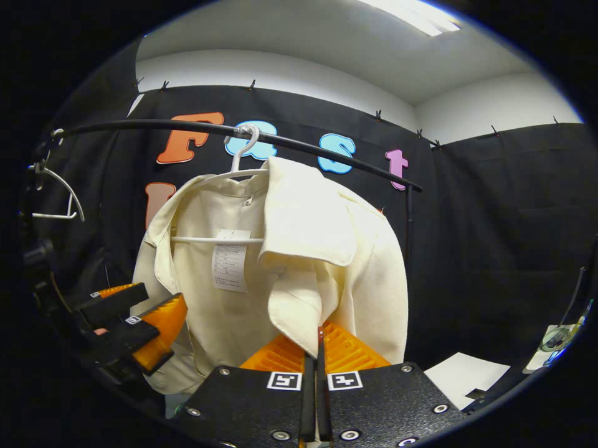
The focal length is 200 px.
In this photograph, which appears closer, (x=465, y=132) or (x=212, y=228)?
(x=212, y=228)

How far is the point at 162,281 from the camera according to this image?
0.21 metres

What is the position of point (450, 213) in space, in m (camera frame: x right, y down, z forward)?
(1.019, -0.092, 1.065)

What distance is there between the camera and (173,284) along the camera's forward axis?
0.23 meters

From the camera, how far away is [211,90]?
2.675 ft

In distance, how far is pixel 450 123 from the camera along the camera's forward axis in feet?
4.78

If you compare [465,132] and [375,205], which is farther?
[465,132]

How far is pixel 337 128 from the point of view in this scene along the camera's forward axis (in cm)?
101.2

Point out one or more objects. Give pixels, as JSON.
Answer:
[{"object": "white sheet", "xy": [463, 376]}]

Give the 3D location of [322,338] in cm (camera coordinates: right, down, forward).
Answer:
(1.4, 8.1, 10.4)

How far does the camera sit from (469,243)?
0.90 metres

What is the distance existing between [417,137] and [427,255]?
998 millimetres

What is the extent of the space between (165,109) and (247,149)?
3.254 ft

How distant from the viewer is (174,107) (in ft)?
2.45

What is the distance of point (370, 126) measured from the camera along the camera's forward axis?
1.08 metres

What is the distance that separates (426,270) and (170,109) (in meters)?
1.88

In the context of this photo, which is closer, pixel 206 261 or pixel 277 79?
pixel 206 261

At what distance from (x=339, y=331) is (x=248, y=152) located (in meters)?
0.93
